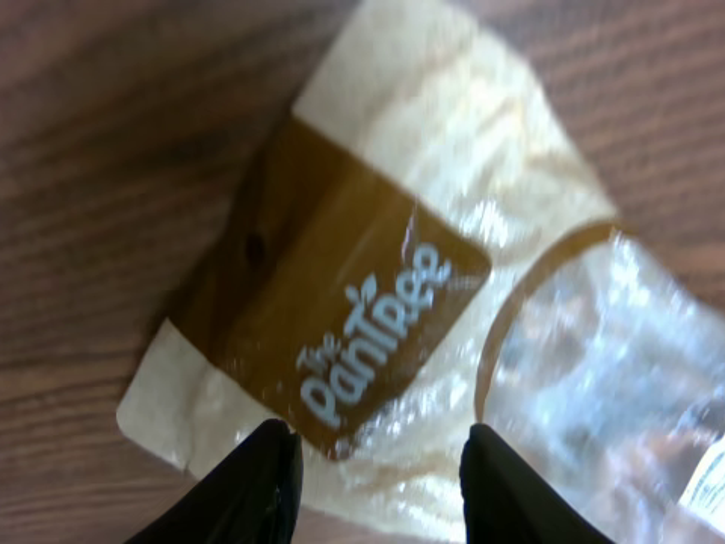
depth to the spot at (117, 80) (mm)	126
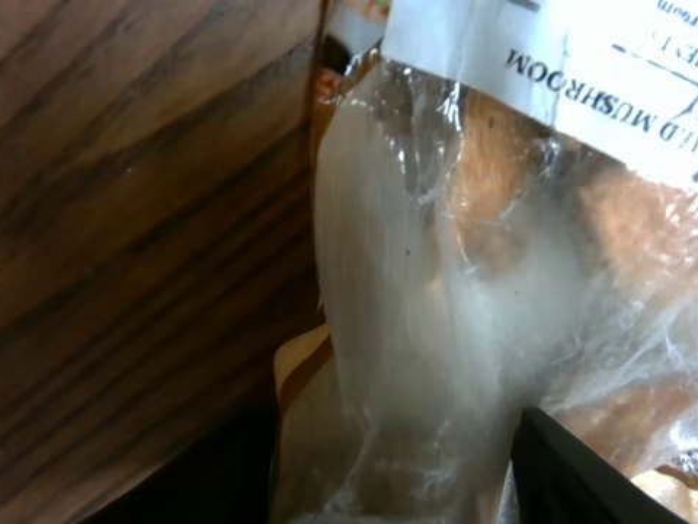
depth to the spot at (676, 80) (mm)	88
